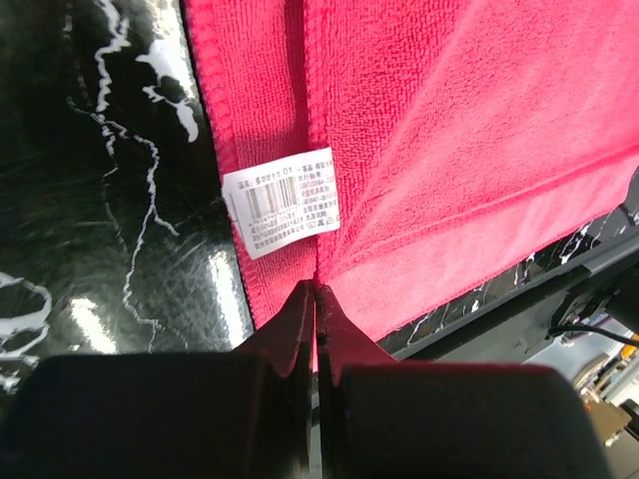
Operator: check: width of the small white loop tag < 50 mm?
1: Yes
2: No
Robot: 1: Yes
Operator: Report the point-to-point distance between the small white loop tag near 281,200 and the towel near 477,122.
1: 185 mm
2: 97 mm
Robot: 2: 97 mm
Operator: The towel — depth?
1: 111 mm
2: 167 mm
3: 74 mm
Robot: 2: 167 mm
